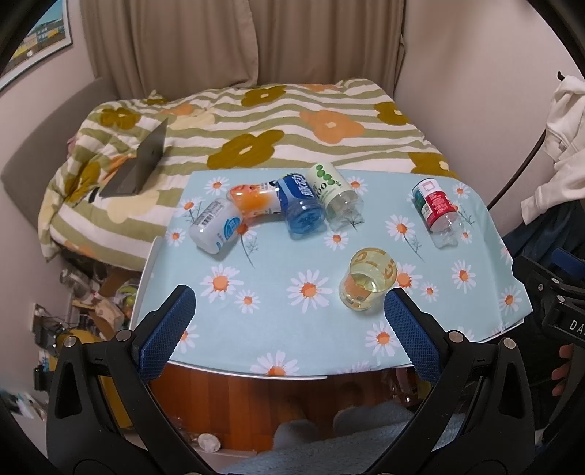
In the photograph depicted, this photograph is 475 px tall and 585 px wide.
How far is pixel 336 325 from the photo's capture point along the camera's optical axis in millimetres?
283

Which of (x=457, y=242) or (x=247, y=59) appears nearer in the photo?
(x=457, y=242)

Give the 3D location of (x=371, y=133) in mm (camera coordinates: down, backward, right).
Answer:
(-393, -885, 351)

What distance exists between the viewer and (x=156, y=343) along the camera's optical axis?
0.218 feet

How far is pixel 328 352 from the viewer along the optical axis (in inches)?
10.22

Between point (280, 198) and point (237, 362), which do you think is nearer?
point (237, 362)

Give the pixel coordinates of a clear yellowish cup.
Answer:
(366, 280)

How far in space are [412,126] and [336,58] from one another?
2.627 ft

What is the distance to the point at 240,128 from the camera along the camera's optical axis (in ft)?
3.083

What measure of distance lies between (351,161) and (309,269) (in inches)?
18.55

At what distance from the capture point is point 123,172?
774mm

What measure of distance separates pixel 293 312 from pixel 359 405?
0.835 m

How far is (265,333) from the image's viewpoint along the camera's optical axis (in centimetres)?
27.7

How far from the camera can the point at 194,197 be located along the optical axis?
42.9cm

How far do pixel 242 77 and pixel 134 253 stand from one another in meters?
1.217

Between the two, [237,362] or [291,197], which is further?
[291,197]

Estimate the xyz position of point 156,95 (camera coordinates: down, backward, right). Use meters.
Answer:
(-0.978, -1.285, -1.025)

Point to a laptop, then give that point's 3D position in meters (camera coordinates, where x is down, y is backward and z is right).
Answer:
(140,161), at (-0.220, -0.643, -0.526)

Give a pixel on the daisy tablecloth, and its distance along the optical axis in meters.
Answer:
[278,314], 0.295 meters

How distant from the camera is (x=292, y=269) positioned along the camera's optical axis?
0.338 metres
